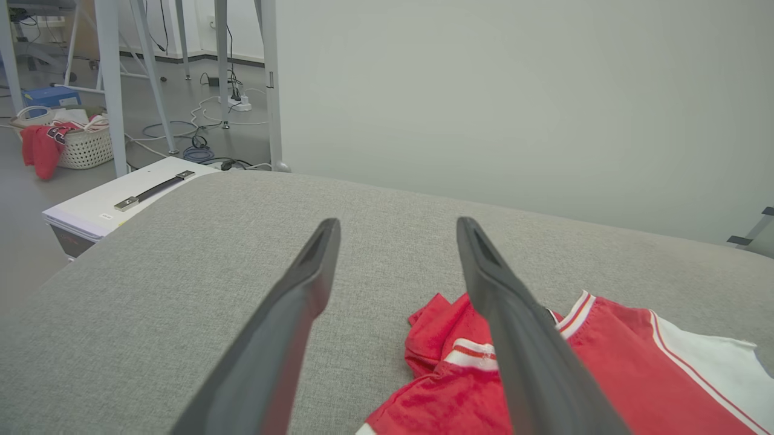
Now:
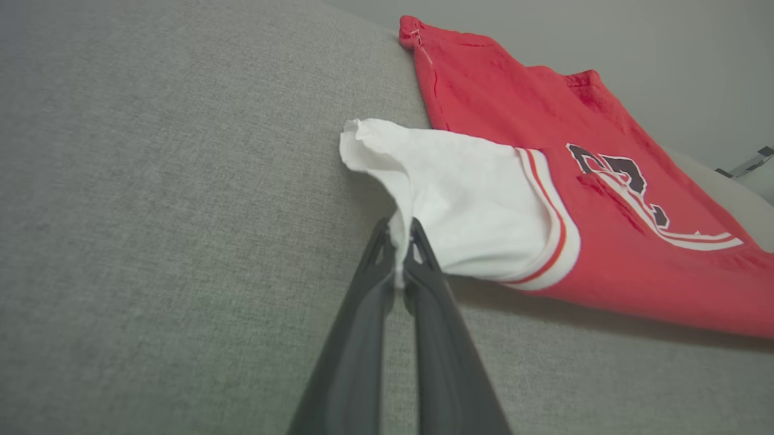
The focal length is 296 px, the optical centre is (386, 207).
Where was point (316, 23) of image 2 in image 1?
[331, 200]
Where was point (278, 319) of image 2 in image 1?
[301, 392]
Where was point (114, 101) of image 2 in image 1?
[217, 273]
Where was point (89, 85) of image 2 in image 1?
[203, 265]
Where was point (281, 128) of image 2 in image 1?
hidden
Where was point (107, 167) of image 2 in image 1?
[214, 311]
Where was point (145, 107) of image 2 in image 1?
[233, 274]
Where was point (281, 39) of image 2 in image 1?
[308, 217]
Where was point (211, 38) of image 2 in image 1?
[268, 225]
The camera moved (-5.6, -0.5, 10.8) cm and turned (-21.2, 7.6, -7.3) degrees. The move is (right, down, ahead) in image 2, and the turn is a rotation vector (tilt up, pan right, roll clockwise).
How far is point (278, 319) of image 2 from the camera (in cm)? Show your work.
Same point in image 1: (301, 392)
Lens distortion: small
With the camera's turn undone = (301, 392) rotated by (21.2, -7.6, 7.3) degrees = (257, 256)
Disparity in y = 256 − 319 = -63 px
Pixels from centre = 256 − 207 = 49 px
Depth = (focal length × move down − pixels from centre × move ahead) ÷ disparity = (296 × (-0.5) − 49 × 10.8) ÷ (-63) = (-148 − 529.2) ÷ (-63) = -677.2 ÷ (-63) = 10.7 cm
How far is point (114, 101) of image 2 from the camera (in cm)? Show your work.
Same point in image 1: (217, 273)
Lens distortion: too large to triangulate
Estimated depth ≈ 14.8 cm
